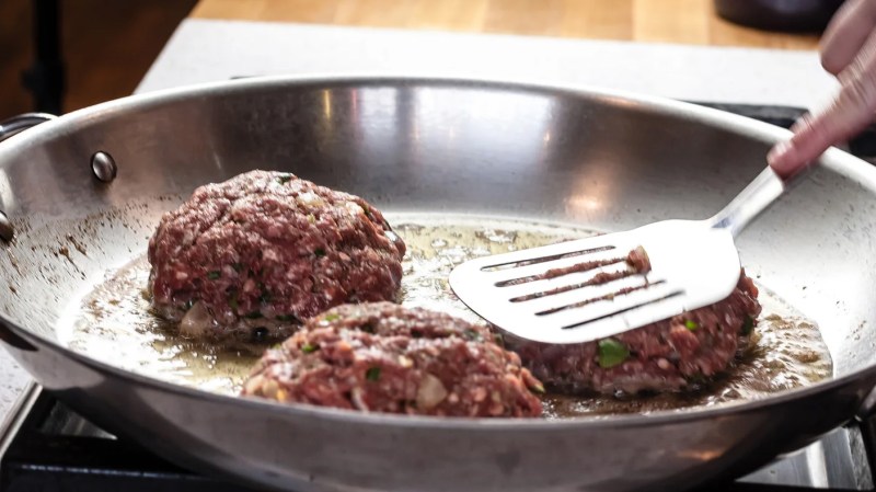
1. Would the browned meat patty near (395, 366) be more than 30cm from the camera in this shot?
yes
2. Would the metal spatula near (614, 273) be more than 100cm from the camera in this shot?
no
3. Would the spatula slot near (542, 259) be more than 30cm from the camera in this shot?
yes
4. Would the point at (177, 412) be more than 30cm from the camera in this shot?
yes
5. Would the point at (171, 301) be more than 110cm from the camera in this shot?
no
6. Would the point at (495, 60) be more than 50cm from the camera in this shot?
yes
